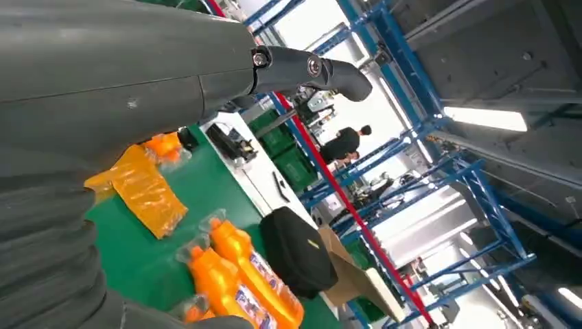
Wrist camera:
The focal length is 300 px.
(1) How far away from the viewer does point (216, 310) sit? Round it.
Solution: Point (216, 310) sits 45 cm from the camera.
